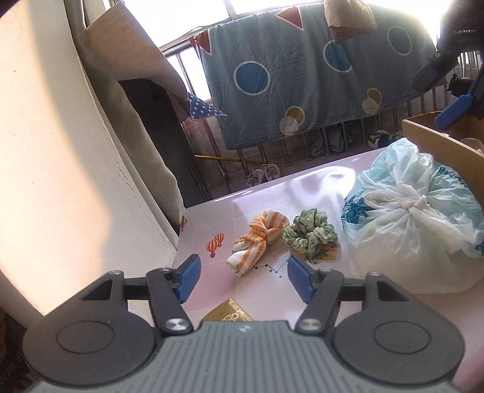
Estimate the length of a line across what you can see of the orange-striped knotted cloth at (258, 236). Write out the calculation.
True span ≈ 12.6 cm
Endpoints: (229, 267), (281, 213)
Apparent span = √((281 − 229)² + (267 − 213)²) = 75 px
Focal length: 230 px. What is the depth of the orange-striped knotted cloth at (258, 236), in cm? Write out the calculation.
Distance from the camera = focal length × true span ÷ apparent span = 230 × 12.6 ÷ 75 = 38.6 cm
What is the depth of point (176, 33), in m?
1.278
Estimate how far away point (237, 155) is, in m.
1.607
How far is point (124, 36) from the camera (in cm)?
33.5
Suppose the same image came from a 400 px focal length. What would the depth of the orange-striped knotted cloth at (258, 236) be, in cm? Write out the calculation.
Distance from the camera = focal length × true span ÷ apparent span = 400 × 12.6 ÷ 75 = 67.2 cm
